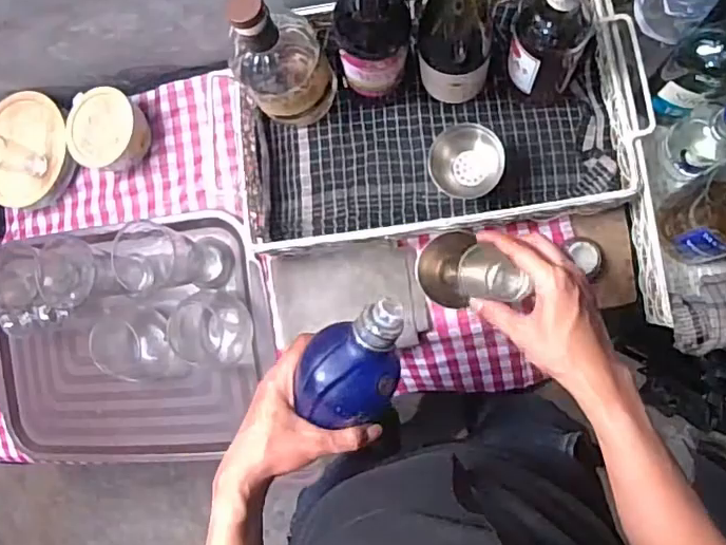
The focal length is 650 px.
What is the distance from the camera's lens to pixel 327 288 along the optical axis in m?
0.712

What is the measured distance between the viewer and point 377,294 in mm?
705

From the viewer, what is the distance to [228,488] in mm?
501

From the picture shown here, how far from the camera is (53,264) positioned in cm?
79.3

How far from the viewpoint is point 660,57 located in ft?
1.993

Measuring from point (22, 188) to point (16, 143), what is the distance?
0.199 feet

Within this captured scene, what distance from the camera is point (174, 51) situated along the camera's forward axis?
759 millimetres

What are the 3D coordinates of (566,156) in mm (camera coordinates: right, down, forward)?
(227, -127, 693)

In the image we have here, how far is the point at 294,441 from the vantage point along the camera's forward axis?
52.0 cm

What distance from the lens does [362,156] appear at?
0.726 m

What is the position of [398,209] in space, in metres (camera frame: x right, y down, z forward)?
(0.039, -0.070, 0.723)

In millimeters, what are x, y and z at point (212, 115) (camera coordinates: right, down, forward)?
(-194, -194, 795)

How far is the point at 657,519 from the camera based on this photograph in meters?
0.431

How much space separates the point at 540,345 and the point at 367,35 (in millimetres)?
302
